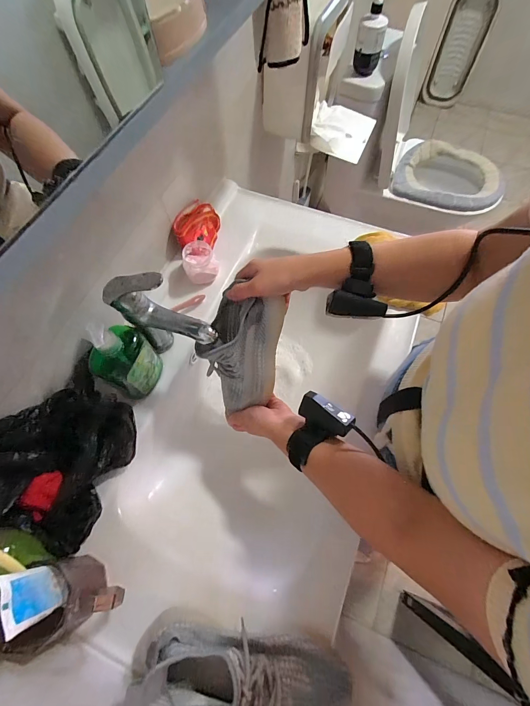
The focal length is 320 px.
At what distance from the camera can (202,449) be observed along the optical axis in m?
0.607

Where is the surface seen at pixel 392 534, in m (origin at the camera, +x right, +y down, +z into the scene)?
(0.129, 0.184, 0.322)

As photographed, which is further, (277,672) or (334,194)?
(334,194)

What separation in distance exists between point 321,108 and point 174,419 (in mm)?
846

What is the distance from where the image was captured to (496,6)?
5.265 feet

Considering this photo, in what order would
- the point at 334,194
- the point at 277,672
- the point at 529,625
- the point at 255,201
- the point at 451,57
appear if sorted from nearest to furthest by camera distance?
1. the point at 529,625
2. the point at 277,672
3. the point at 255,201
4. the point at 334,194
5. the point at 451,57

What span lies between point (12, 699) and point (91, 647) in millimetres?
122

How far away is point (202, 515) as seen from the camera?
1.697 ft

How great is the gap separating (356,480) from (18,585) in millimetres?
355

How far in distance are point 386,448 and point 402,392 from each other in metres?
0.077

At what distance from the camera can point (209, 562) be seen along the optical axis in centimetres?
45.8

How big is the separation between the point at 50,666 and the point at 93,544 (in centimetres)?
12.5

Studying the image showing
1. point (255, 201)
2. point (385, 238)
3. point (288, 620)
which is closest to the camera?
point (288, 620)

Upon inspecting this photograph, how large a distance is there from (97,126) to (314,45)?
1.378 metres

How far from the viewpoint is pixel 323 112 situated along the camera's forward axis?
812 millimetres

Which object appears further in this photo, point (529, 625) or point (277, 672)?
point (277, 672)

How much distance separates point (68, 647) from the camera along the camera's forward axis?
0.380m

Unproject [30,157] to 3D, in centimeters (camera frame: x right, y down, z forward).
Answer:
(-37.0, -30.8, 50.0)

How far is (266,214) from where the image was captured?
672 millimetres

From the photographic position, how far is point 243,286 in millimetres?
429

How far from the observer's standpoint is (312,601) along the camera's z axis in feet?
1.395

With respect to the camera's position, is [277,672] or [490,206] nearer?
[277,672]

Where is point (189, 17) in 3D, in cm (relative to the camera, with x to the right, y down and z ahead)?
(-7.4, -33.0, 31.2)
